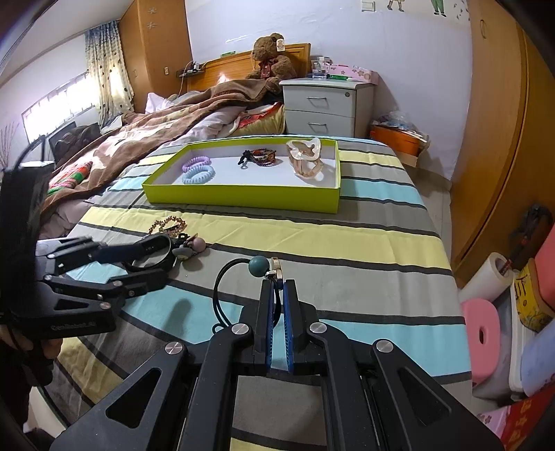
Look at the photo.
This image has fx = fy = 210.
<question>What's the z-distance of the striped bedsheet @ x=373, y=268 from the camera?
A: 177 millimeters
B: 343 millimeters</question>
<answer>A: 177 millimeters</answer>
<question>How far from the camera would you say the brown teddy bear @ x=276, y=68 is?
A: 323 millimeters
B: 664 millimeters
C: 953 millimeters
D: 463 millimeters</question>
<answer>C: 953 millimeters</answer>
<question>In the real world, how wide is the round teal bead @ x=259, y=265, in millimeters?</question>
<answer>13 millimeters</answer>
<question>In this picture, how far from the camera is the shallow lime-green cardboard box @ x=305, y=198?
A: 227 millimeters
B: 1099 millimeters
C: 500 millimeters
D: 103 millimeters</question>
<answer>A: 227 millimeters</answer>
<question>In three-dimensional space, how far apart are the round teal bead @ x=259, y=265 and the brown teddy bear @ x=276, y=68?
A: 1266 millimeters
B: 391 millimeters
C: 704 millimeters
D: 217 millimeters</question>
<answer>A: 1266 millimeters</answer>
